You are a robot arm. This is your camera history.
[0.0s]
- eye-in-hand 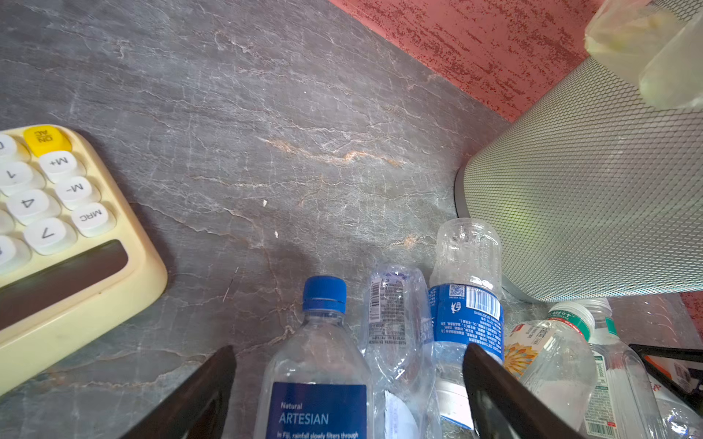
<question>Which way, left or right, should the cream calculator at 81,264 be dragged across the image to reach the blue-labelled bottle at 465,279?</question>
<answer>Right</answer>
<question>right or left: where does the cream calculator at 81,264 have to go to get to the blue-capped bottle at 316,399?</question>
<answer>Right</answer>
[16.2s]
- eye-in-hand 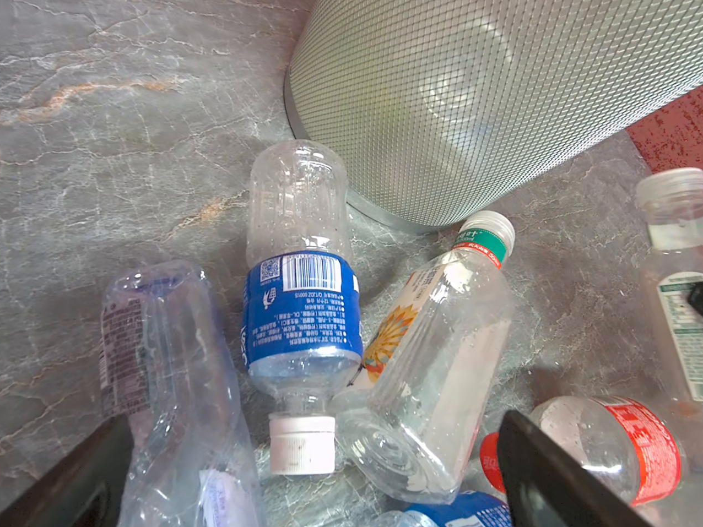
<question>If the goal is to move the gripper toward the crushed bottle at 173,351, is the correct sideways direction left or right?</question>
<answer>Left</answer>
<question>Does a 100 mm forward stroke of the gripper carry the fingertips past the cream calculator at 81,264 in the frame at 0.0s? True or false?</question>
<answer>True</answer>
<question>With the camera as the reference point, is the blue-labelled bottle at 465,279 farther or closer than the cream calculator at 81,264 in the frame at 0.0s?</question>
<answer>Farther</answer>
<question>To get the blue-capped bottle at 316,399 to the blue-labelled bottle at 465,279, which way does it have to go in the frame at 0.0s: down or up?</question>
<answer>Up</answer>
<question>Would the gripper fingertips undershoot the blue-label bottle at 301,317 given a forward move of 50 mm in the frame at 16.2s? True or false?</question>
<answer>True</answer>
